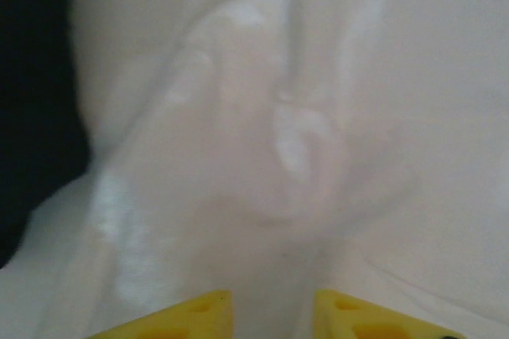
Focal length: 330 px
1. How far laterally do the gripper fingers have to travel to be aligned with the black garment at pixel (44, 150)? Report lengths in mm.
The lateral move that lines the hand up with the black garment at pixel (44, 150) is 75 millimeters to the left.
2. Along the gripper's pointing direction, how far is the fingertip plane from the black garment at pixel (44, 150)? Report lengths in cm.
For the fingertips to be even with the black garment at pixel (44, 150), the arm must advance 3 centimeters.
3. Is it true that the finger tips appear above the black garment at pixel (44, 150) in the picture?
No.
